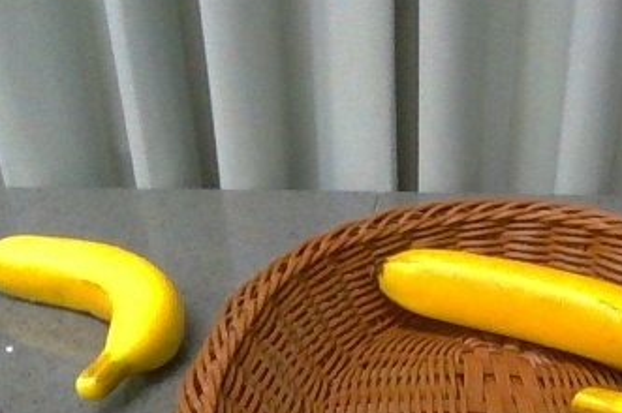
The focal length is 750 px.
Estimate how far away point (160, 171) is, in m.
0.640
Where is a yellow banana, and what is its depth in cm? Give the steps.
Pixel: (600, 320)
Opposite edges: (550, 346), (572, 274)
Size in pixels = sqrt((572 - 550)^2 + (346 - 274)^2) = 75 px
Physical size: about 3.8 cm
Depth = focal length * physical size / size in pixels = 750 * 3.8 / 75 = 38.0 cm
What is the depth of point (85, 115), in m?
0.639
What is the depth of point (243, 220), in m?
0.583
